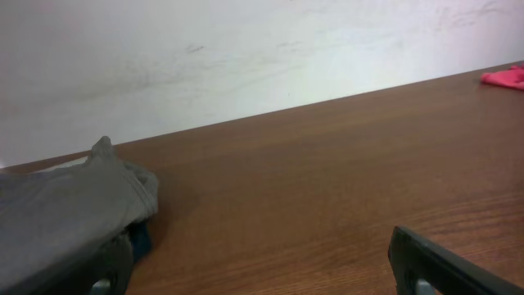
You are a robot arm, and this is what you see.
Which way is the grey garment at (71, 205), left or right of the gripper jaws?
The grey garment at (71, 205)? left.

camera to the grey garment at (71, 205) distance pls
Approximately 11.6 inches.

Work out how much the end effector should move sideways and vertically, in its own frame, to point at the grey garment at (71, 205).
It's 8.4 inches left and 4.5 inches down in the gripper's frame.

